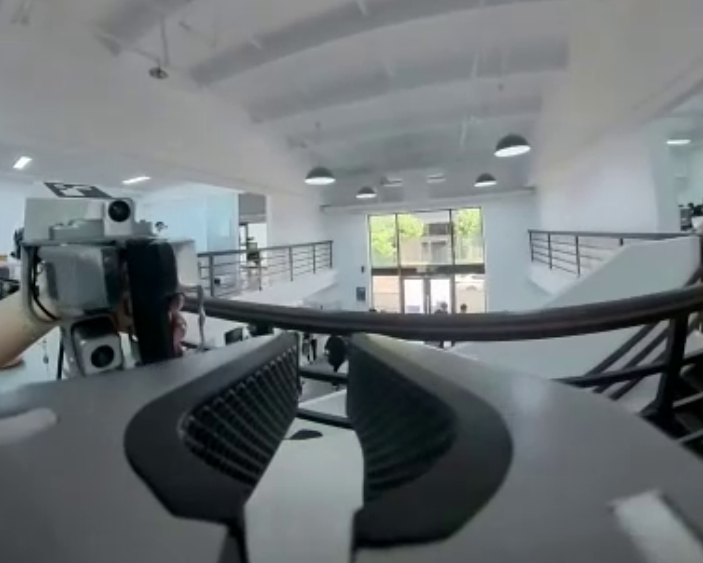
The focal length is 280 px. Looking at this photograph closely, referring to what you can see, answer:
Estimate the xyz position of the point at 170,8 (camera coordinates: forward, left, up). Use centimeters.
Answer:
(163.4, 185.0, 263.3)

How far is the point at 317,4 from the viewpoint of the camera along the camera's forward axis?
201.2 centimetres

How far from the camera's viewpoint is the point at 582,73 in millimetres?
2544

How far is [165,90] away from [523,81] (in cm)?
552.7

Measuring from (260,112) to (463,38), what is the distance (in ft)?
11.927

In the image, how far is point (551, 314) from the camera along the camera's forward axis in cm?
78.0

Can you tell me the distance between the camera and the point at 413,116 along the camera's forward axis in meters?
4.600

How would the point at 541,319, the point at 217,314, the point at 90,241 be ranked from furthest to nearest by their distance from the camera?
the point at 217,314 > the point at 541,319 > the point at 90,241

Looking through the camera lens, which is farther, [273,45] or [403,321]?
[273,45]

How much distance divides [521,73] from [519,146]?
125.9cm

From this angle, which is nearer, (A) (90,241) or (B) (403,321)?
(A) (90,241)

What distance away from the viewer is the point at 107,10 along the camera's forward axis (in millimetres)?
1370

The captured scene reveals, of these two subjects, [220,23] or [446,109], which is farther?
[446,109]

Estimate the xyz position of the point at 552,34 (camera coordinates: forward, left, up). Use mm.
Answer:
(2331, -2752, 2936)

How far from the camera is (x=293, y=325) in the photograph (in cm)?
103.4

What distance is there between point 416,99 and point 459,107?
89.3 cm

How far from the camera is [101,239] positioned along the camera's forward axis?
170 mm

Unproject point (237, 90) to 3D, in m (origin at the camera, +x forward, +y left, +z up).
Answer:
(3.565, 1.821, 2.955)

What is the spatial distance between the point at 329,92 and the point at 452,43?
2.132 metres

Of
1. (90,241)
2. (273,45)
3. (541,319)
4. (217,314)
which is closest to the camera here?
(90,241)

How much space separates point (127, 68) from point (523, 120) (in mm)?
6677

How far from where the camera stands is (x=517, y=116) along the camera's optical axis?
14.107ft

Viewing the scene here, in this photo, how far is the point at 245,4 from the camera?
1.856m
